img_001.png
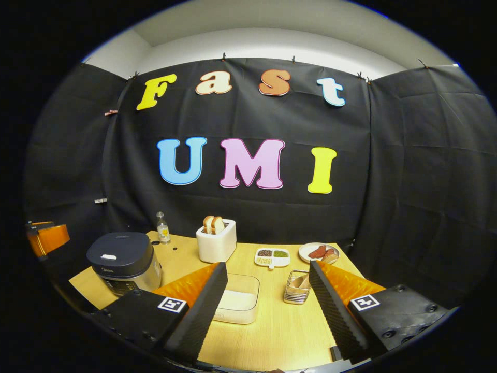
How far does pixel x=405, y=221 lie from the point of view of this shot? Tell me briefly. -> From the viewpoint of this photo, pixel x=405, y=221 is 606mm away.
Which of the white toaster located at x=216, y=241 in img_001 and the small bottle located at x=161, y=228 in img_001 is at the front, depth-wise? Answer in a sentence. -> Comparing how far the white toaster located at x=216, y=241 in img_001 and the small bottle located at x=161, y=228 in img_001 are from the camera, the nearer is the white toaster.
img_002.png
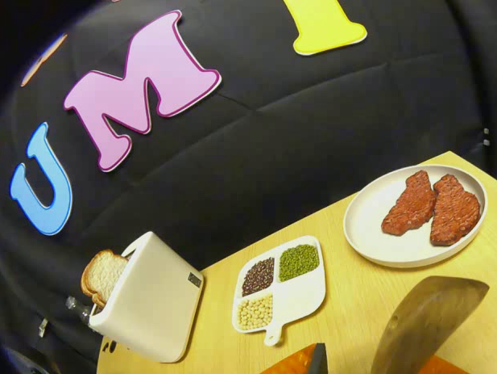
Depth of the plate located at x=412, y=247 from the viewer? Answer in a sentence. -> The range from the camera to the plate located at x=412, y=247 is 246mm.
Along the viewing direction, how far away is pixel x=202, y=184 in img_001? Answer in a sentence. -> The estimated depth of pixel x=202, y=184 in img_001 from the camera is 939mm.
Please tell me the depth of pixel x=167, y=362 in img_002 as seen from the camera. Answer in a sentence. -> The camera sees pixel x=167, y=362 in img_002 at a depth of 365mm.
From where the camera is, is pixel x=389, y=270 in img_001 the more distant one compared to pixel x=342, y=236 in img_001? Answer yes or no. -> no
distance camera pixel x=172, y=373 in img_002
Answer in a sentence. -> Along the camera's viewing axis, pixel x=172, y=373 in img_002 is 333mm out.
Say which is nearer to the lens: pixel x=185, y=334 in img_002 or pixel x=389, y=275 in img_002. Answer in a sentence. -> Between pixel x=185, y=334 in img_002 and pixel x=389, y=275 in img_002, the lens is nearest to pixel x=389, y=275 in img_002.
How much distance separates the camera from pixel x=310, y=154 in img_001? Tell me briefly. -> Pixel x=310, y=154 in img_001 is at a depth of 926mm.
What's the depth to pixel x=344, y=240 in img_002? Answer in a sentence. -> Along the camera's viewing axis, pixel x=344, y=240 in img_002 is 343mm out.
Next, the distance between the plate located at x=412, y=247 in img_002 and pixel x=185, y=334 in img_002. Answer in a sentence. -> The distance of the plate located at x=412, y=247 in img_002 from pixel x=185, y=334 in img_002 is about 392mm.
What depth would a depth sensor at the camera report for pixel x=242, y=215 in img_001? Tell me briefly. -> Pixel x=242, y=215 in img_001 lies at roughly 947mm from the camera.
